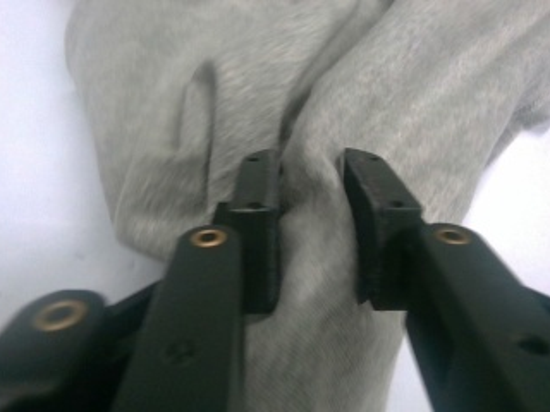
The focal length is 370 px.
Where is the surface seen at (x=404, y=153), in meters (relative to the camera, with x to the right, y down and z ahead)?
(0.045, -0.018, 0.127)

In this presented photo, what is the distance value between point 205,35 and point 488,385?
0.455 feet

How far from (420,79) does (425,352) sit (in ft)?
0.330

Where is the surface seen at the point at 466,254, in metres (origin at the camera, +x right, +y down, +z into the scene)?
(0.037, 0.010, 0.071)

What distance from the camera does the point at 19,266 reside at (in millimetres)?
131

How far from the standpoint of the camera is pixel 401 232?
8.3 centimetres

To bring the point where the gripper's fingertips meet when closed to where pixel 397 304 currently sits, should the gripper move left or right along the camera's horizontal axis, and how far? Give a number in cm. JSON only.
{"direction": "right", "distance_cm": 2.0}

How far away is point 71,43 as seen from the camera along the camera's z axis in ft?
0.514

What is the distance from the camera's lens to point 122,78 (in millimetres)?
143

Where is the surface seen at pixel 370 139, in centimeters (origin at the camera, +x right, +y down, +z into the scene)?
(3.2, -2.2, 12.4)

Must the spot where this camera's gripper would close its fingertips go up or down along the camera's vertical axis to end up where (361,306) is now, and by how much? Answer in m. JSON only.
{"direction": "down", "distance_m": 0.031}

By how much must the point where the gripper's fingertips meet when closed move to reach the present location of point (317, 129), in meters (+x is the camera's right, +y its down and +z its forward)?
(0.004, -0.020, 0.010)

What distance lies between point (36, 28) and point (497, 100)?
0.198 meters

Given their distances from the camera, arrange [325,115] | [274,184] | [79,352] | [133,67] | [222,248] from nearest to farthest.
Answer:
[79,352]
[222,248]
[274,184]
[325,115]
[133,67]

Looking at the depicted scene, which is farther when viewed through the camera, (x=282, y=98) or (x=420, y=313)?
(x=282, y=98)

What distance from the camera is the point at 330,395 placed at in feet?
0.308

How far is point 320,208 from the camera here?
103mm

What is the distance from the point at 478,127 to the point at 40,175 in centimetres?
16.6

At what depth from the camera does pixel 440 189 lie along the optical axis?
0.131 metres

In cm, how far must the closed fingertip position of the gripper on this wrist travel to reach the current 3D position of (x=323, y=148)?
1.6

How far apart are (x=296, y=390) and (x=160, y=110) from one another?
0.103 m

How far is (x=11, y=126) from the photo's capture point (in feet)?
0.496

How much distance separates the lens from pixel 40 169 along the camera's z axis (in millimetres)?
146

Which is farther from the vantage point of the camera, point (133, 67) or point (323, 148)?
point (133, 67)

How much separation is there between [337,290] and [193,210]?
54 mm

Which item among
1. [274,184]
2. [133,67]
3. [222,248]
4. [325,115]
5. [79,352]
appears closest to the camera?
[79,352]
